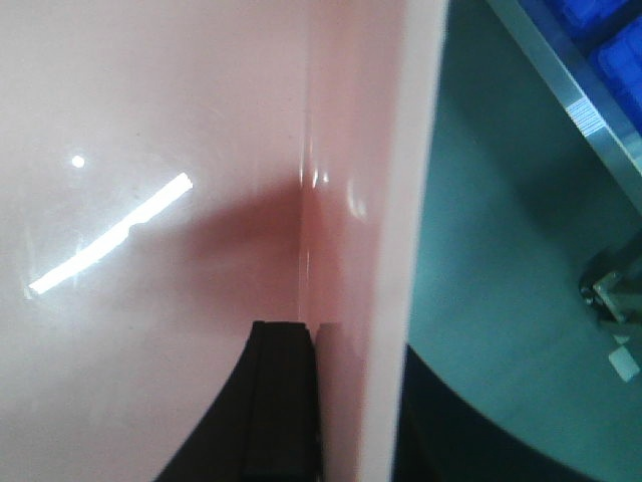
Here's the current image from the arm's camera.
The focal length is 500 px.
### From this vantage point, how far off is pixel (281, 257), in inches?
approximately 6.8 inches

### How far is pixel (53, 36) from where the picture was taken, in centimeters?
approximately 15.6 centimeters

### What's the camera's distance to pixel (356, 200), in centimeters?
approximately 9.2 centimeters

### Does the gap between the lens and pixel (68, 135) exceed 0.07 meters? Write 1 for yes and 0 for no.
1

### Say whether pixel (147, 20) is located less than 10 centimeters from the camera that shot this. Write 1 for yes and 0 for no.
0

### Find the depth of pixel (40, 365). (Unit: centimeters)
approximately 16.2 centimeters

